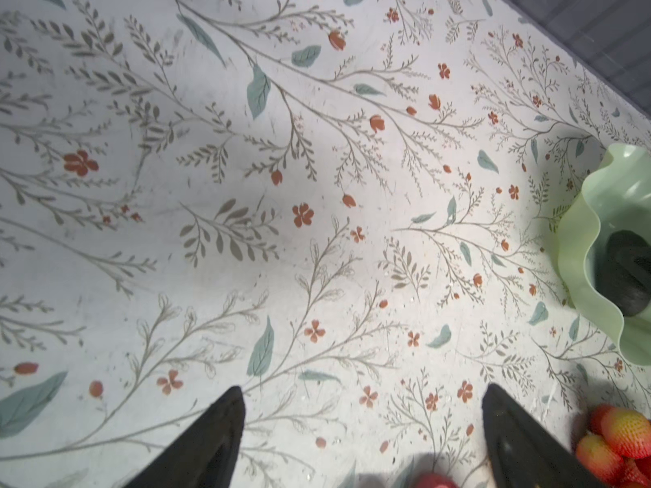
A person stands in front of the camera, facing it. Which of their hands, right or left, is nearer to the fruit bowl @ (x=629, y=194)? left
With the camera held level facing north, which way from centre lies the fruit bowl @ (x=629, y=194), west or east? east
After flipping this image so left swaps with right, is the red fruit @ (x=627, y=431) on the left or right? left
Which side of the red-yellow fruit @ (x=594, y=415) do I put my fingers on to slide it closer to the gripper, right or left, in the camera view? right
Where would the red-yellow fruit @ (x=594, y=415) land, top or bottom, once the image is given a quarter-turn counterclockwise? top
